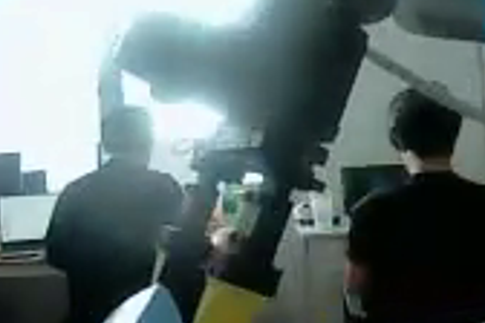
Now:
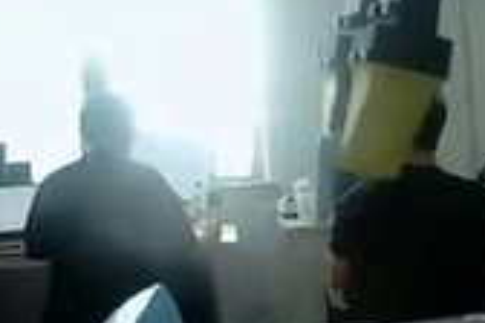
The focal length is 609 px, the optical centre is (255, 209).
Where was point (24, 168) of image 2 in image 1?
[39, 177]
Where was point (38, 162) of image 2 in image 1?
[54, 171]
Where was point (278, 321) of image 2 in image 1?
out of view
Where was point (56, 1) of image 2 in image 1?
[70, 10]
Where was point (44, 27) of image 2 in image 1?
[58, 36]
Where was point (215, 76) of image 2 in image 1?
hidden
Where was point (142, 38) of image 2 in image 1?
hidden
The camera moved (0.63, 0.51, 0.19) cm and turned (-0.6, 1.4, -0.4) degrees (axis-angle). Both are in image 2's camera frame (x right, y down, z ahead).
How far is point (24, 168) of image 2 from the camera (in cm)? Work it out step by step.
Match in image 1: (39, 177)
Lens distortion: too large to triangulate
Estimated depth ≈ 234.1 cm
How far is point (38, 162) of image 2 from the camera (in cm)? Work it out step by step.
Match in image 1: (54, 171)
Lens distortion: too large to triangulate
Estimated depth ≈ 277.5 cm
